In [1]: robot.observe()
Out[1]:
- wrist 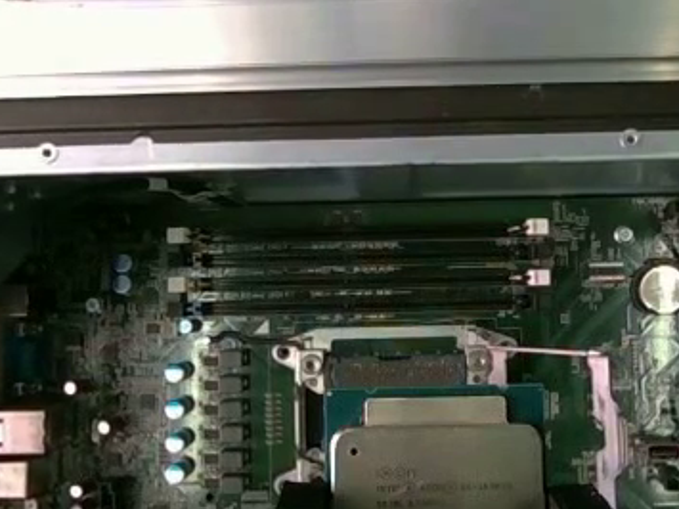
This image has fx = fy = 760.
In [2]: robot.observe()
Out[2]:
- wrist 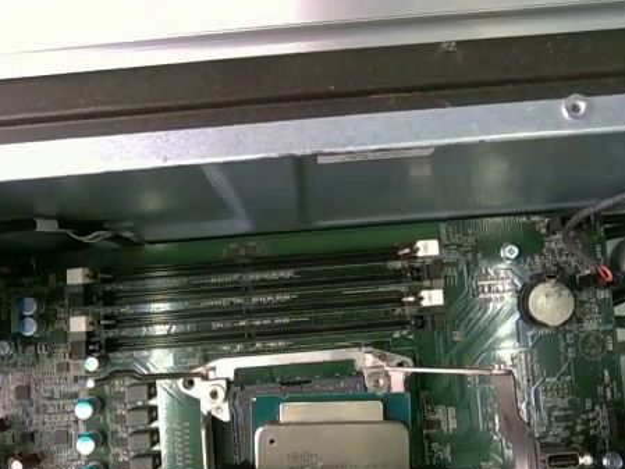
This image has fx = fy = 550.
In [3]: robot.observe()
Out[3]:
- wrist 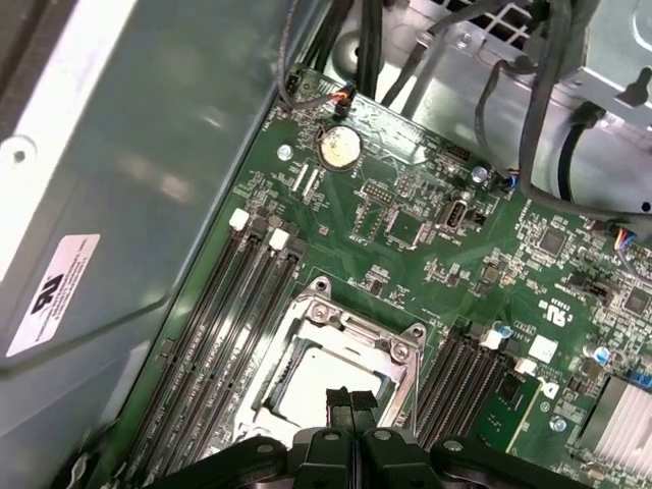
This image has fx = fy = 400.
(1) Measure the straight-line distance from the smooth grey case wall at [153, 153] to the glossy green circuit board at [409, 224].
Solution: 0.135 m
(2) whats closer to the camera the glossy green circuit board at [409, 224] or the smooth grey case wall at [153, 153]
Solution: the smooth grey case wall
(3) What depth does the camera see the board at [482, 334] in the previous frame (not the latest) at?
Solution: 0.242 m
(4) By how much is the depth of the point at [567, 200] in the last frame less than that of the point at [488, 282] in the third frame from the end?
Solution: 0.102 m
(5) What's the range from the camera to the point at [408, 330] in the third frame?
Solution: 0.209 m
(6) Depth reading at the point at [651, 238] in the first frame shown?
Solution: 0.315 m
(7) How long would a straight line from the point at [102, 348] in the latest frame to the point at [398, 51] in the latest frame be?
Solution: 0.204 m
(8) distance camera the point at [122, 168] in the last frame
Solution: 0.097 m
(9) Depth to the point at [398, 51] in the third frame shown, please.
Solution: 0.222 m
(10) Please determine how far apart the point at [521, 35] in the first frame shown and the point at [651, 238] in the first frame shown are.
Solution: 0.111 m
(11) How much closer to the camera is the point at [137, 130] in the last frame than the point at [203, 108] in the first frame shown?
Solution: 0.086 m
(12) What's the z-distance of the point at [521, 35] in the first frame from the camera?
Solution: 0.344 m
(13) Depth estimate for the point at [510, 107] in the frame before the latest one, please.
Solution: 0.100 m
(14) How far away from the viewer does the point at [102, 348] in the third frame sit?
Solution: 0.141 m
